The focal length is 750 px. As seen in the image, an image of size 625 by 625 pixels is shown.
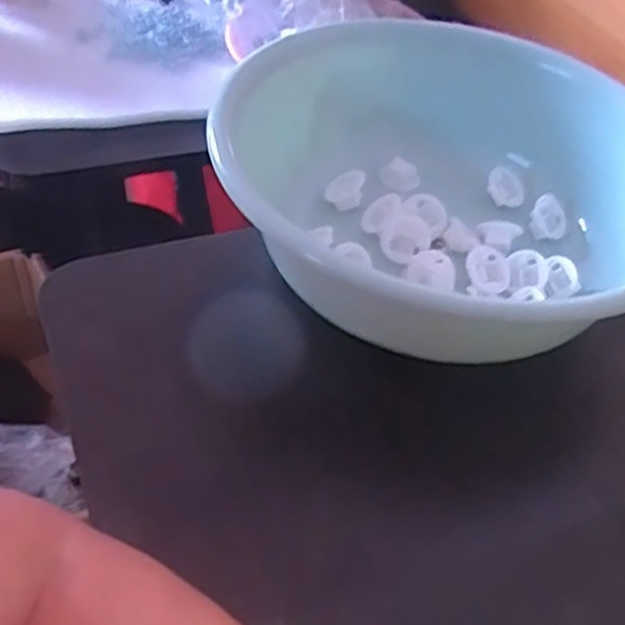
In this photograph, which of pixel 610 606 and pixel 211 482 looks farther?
pixel 211 482

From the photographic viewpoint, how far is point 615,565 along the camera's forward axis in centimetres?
35.6

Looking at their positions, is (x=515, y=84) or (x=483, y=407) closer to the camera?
(x=483, y=407)

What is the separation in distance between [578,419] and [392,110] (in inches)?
10.85

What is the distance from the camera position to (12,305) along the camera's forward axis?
73.5 centimetres

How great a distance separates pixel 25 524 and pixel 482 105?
1.442 feet

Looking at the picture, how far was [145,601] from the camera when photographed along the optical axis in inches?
10.69

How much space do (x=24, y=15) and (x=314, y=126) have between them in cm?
33.4

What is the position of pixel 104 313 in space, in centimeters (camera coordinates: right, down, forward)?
(-12.8, 0.1, 46.7)

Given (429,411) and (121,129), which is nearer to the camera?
(429,411)

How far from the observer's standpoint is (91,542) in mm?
284

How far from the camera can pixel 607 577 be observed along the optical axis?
35.0 cm

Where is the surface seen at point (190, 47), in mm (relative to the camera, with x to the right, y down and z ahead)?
(-110, -239, 681)

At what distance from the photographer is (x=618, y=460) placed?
0.412 metres

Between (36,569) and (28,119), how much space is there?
38.7cm

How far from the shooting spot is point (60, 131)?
577mm

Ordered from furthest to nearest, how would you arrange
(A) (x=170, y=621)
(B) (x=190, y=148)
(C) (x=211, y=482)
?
(B) (x=190, y=148)
(C) (x=211, y=482)
(A) (x=170, y=621)

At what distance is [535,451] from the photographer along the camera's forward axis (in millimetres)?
407

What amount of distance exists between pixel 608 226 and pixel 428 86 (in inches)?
6.73

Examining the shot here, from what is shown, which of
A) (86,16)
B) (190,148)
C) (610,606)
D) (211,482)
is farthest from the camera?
(86,16)

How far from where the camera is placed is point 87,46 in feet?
2.261

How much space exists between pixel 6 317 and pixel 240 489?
0.450 metres

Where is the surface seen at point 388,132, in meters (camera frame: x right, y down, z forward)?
(0.060, -0.140, 0.580)
